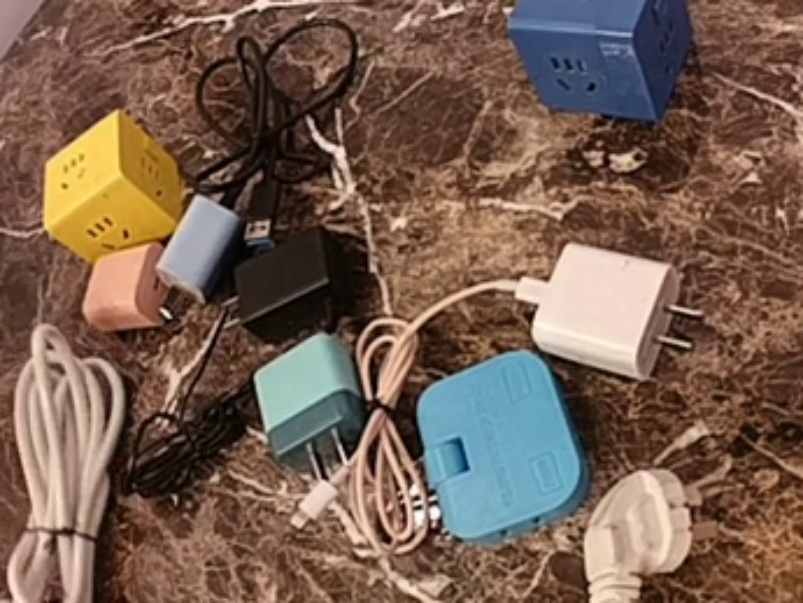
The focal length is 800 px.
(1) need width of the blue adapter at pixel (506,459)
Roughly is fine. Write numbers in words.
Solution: Fifty-seven millimetres.
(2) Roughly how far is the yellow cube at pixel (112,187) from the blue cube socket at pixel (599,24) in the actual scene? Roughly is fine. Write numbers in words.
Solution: Two hundred sixty millimetres.
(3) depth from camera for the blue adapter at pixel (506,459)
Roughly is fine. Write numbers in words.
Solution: Two hundred eighty-two millimetres.
